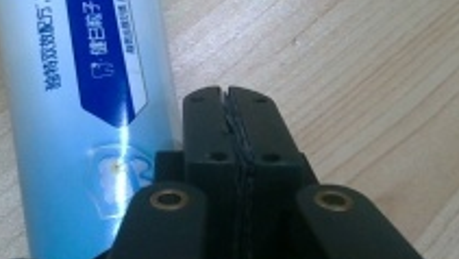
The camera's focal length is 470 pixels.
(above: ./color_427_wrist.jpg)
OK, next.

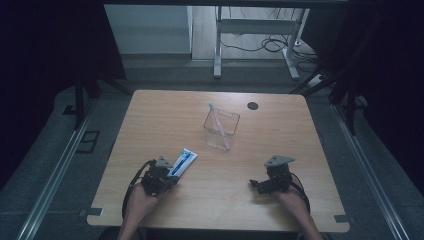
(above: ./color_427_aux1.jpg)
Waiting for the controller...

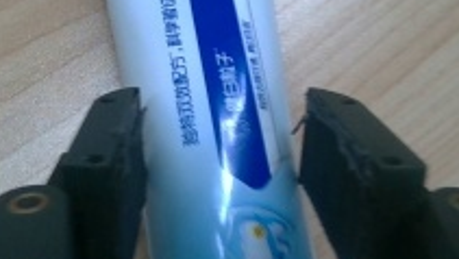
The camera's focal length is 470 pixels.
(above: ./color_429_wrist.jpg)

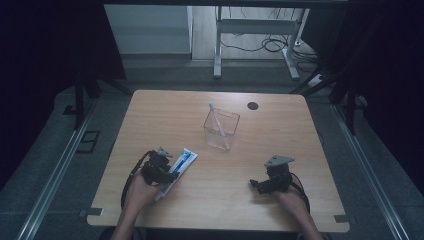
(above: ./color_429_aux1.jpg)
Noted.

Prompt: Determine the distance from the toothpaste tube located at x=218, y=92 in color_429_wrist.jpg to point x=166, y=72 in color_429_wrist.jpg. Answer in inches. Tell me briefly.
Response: 0.5 in

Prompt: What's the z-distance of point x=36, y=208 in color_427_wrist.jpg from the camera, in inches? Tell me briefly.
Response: Approximately 3.7 in.

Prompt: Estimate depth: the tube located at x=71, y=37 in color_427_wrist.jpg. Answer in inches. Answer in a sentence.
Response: I'd estimate 4.3 in.

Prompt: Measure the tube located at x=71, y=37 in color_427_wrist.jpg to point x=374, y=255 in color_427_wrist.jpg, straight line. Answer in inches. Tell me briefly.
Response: Around 3.2 in.

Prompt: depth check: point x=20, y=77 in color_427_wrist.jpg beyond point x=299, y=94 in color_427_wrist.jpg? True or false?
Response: false

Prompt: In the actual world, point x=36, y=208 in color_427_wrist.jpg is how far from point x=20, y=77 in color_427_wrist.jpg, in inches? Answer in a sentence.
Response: They're about 1.3 in apart.

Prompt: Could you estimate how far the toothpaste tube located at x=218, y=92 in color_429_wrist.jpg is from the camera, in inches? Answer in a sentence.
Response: Its depth is about 4.2 in.

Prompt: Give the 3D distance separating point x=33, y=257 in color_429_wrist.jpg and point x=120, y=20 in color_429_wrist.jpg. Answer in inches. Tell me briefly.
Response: Best guess: 3.1 in.

